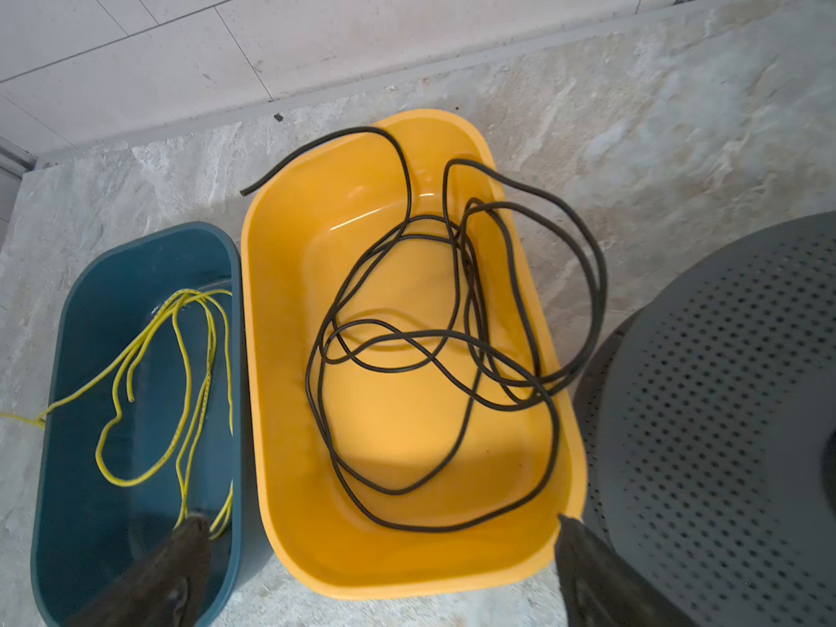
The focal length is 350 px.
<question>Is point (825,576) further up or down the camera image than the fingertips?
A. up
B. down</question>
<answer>B</answer>
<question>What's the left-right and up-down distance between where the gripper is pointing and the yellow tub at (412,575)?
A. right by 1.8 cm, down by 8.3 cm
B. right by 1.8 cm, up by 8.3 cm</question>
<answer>A</answer>
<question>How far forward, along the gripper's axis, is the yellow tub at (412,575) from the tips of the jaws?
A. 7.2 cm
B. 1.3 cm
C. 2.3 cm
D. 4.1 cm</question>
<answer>D</answer>
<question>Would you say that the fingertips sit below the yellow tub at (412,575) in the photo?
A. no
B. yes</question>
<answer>A</answer>
